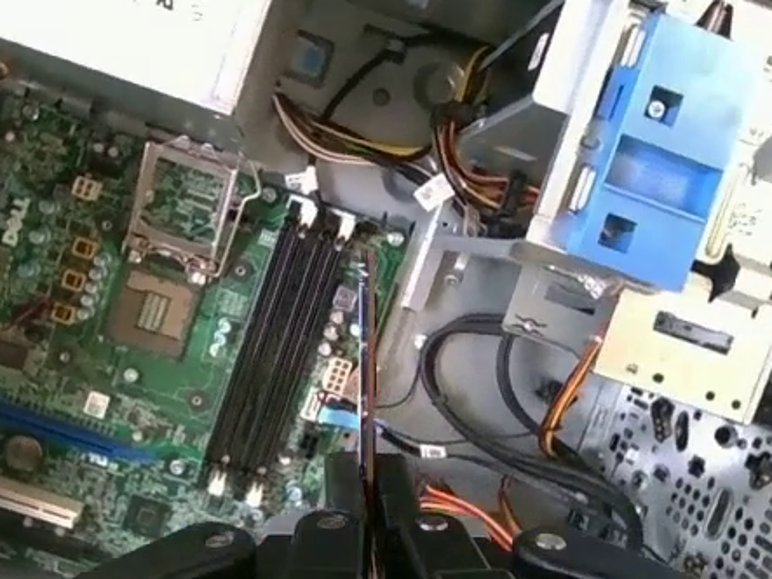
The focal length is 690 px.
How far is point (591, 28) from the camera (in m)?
0.225
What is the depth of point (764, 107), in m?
0.230
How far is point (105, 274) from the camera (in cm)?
36.7
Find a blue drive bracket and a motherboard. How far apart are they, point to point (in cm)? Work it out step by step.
Blue drive bracket: at (671, 114), depth ≈ 22.2 cm
Motherboard: at (133, 374), depth ≈ 36.9 cm
Offset in the image plane ≈ 23.8 cm
Depth offset = 36.9 − 22.2 = 14.7 cm
Total distance = √(offset in the image plane² + depth offset²) = √(23.8² + 14.7²) = 28.0 cm
